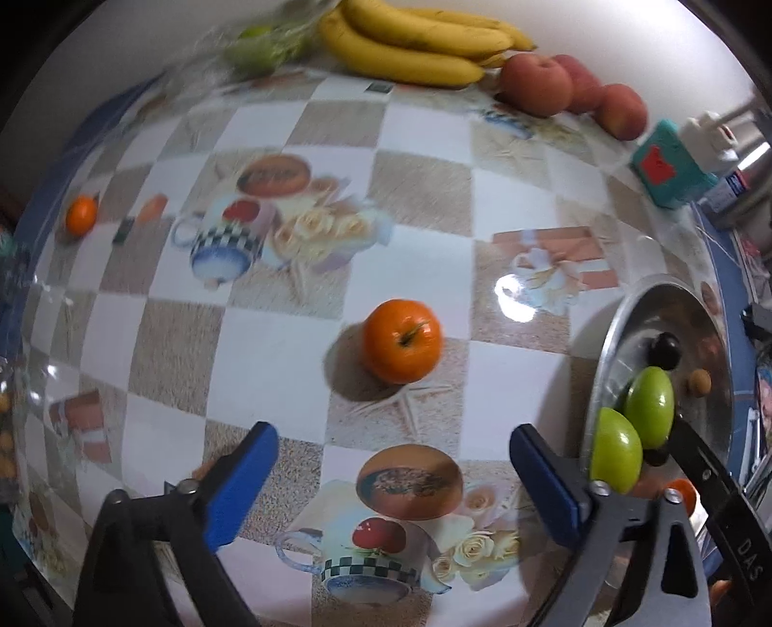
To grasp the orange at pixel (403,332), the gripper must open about 1.3 in.
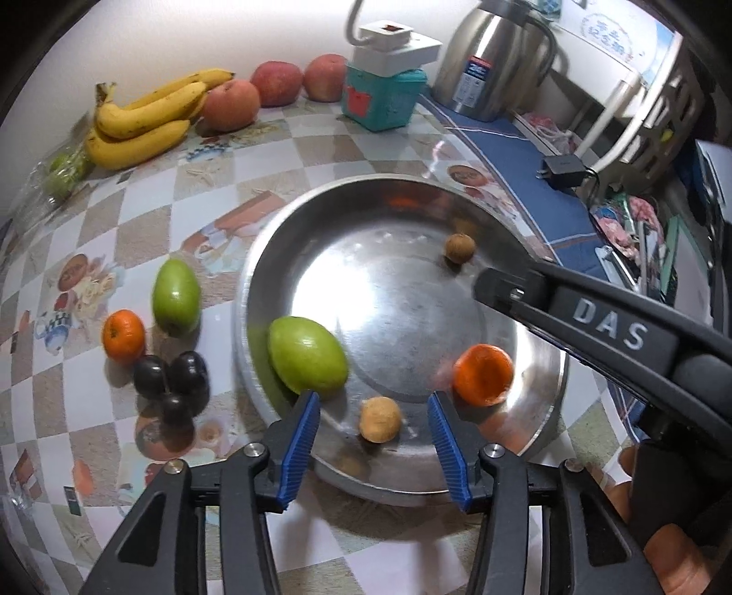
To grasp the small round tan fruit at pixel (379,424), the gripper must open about 0.9 in.
